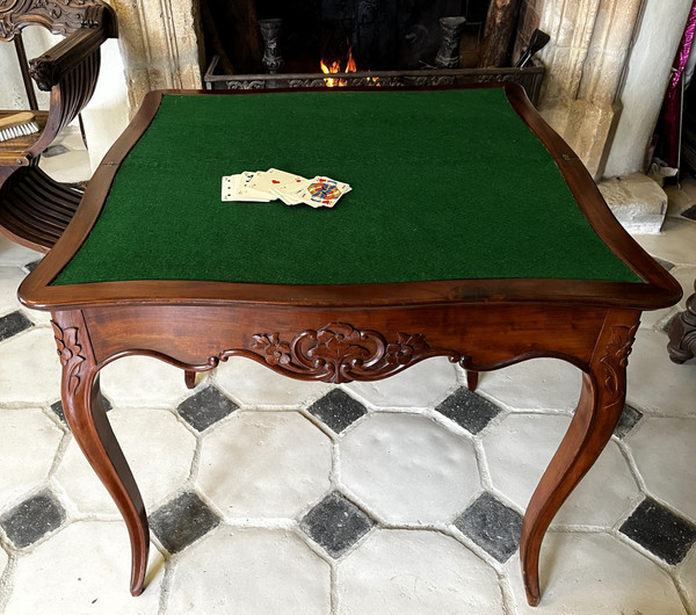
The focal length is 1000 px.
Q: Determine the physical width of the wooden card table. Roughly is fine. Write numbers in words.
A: Eighty-four centimetres.
